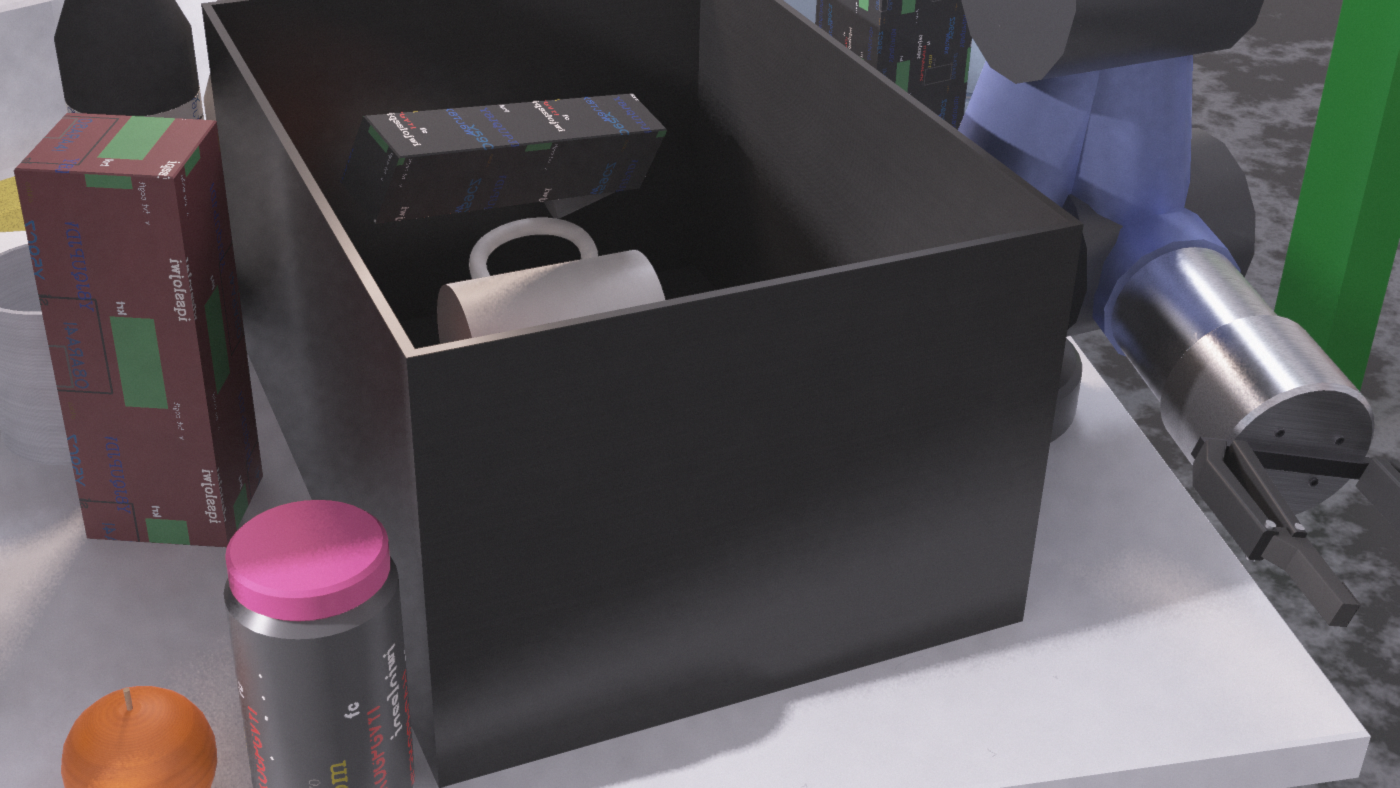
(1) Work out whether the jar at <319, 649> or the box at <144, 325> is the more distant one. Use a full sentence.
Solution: Of the jar at <319, 649> and the box at <144, 325>, the one sitting further away is the box.
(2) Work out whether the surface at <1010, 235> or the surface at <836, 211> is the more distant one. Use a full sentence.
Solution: Of the surface at <1010, 235> and the surface at <836, 211>, the one sitting further away is the surface at <836, 211>.
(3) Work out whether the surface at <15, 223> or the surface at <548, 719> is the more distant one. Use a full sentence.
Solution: Of the surface at <15, 223> and the surface at <548, 719>, the one sitting further away is the surface at <15, 223>.
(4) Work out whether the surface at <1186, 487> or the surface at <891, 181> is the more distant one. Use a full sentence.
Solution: Of the surface at <1186, 487> and the surface at <891, 181>, the one sitting further away is the surface at <1186, 487>.
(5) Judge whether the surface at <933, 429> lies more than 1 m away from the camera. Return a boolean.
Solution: False
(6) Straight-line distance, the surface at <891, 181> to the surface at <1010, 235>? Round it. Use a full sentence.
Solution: The surface at <1010, 235> lies at a distance from the surface at <891, 181> of about 0.16 m.
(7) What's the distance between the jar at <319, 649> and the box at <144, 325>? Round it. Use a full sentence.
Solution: A straight line from the jar at <319, 649> to the box at <144, 325> would be 0.24 m long.
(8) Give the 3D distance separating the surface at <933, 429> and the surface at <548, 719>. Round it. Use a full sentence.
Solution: The surface at <933, 429> and the surface at <548, 719> sit about 0.21 m from each other.
